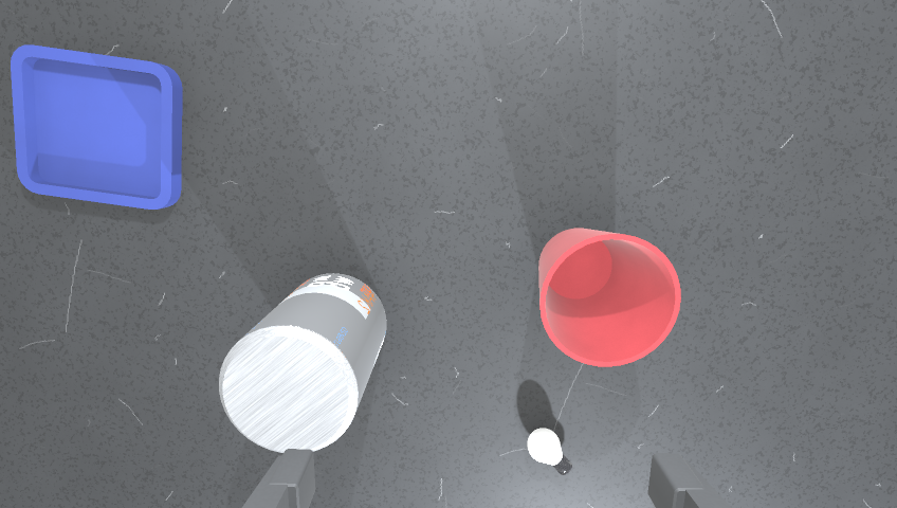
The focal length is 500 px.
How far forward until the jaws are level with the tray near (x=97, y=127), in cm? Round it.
Looking down the gripper's axis, the fingertips are behind the tray near (x=97, y=127) by 23 cm.
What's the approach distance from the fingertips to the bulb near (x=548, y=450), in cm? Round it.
Along where the gripper points, the separation between its tips and the bulb near (x=548, y=450) is 20 cm.
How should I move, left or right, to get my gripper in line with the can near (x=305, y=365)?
In the photo, the can near (x=305, y=365) is found to the left of the gripper.
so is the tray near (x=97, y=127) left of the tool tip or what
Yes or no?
Yes.
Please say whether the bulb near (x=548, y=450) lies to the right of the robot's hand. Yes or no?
Yes.
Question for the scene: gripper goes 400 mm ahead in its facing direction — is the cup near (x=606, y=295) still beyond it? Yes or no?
No.
